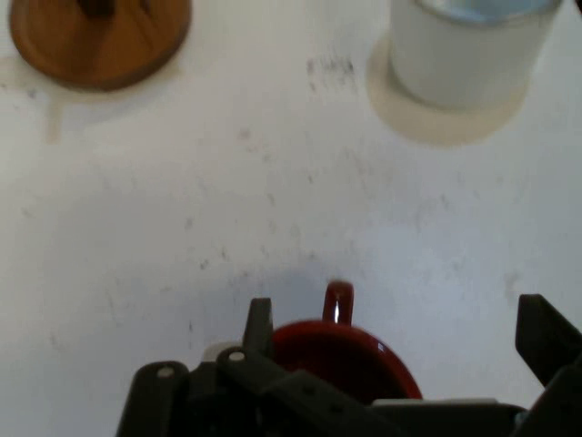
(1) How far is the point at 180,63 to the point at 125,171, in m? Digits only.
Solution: 0.096
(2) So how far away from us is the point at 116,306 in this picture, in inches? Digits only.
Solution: 14.6
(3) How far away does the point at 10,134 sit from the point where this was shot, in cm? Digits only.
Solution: 42.7
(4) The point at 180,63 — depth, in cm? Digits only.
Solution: 42.7
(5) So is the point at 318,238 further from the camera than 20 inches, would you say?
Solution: No.
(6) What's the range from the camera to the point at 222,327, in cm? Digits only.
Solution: 35.5
